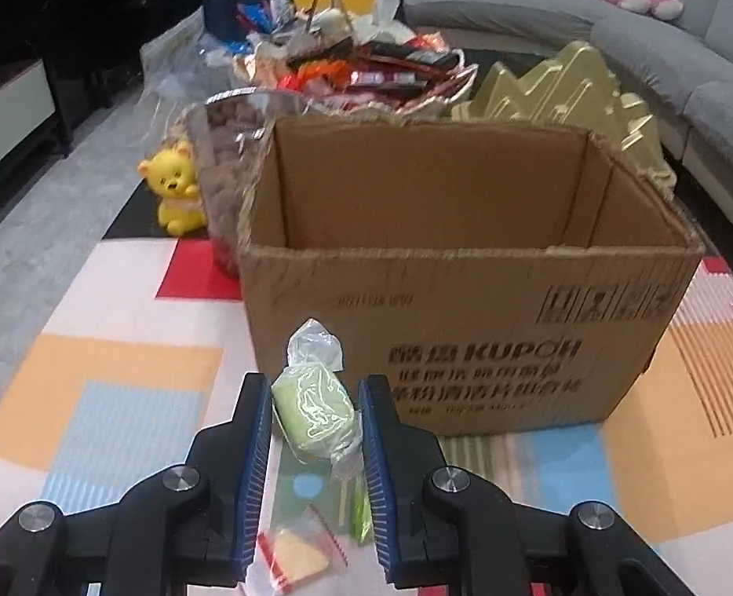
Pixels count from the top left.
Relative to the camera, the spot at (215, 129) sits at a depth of 0.378 metres.
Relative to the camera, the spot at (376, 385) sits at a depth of 0.116 metres.
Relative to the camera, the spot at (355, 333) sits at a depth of 0.224 metres.
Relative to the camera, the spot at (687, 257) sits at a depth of 0.203 metres.
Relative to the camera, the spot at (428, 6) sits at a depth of 1.603 metres.
